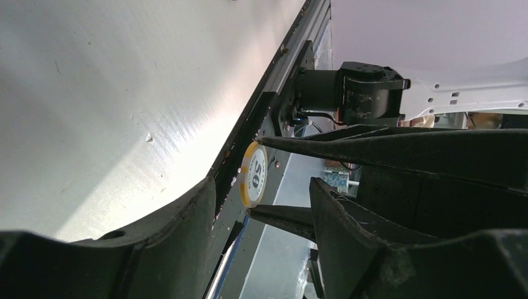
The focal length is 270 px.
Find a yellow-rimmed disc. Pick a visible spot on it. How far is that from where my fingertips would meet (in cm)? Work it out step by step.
Where the fingertips would meet: pixel (262, 182), depth ≈ 14.9 cm
Yellow-rimmed disc: pixel (254, 175), depth ≈ 15.6 cm
Ahead = object depth - fingertip depth = 15.6 - 14.9 = 0.7 cm
Right of the fingertips ≈ -0.5 cm
Down from the fingertips ≈ -0.3 cm
Distance = √(ahead² + right² + down²) = √(0.7² + (-0.5)² + (-0.3)²) = 0.9 cm
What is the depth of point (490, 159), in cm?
10.1
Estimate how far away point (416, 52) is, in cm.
62.0
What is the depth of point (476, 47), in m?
0.568
